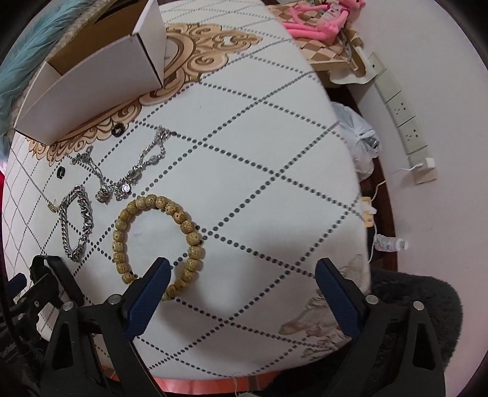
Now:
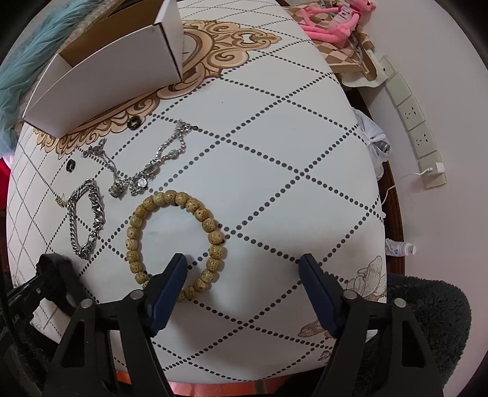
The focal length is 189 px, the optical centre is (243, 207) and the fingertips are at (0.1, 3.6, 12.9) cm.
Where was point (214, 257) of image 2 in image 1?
[192, 258]
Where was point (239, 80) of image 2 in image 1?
[217, 84]
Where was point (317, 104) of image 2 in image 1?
[294, 104]
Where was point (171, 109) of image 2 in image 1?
[152, 115]
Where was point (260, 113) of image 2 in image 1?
[236, 116]
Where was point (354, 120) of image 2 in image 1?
[333, 119]
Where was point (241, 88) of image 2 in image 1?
[219, 91]
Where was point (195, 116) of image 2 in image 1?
[175, 122]
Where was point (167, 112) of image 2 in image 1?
[148, 119]
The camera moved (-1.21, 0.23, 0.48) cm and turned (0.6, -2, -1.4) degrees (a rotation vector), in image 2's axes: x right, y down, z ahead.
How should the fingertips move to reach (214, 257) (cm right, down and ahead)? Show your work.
Same point in image 1: (192, 258)
Lens distortion: too large to triangulate
Depth by eye ≈ 11.5 cm
Right of the camera ≈ -1.8 cm
Down from the camera ≈ 3.2 cm
From the fingertips = (right, down, depth) - fingertips = (-1.8, 3.2, 11.5) - (0.1, 3.6, 12.9) = (-1.9, -0.4, -1.4) cm
Between the fingers? yes
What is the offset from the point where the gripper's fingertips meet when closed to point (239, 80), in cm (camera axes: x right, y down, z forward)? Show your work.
Same point in image 1: (217, 84)
Lens distortion: too large to triangulate
Depth by eye ≈ 14.0 cm
Right of the camera ≈ -0.3 cm
Down from the camera ≈ -11.3 cm
From the fingertips = (right, down, depth) - fingertips = (-0.3, -11.3, 14.0) - (0.1, 3.6, 12.9) = (-0.4, -14.9, 1.1) cm
Between the fingers? no
